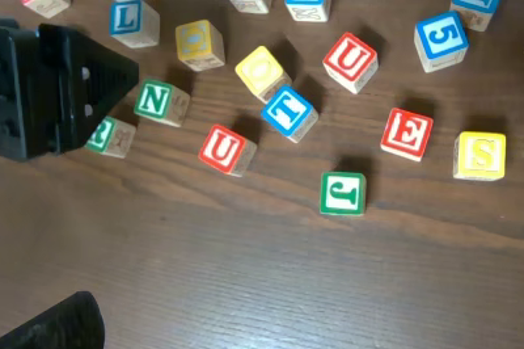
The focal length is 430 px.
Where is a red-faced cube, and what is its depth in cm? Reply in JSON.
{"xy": [408, 129], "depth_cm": 30.1}
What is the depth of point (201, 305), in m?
0.348
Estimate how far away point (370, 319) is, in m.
0.319
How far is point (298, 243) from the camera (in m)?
0.338
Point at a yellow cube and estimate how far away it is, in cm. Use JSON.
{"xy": [478, 147], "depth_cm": 28.9}
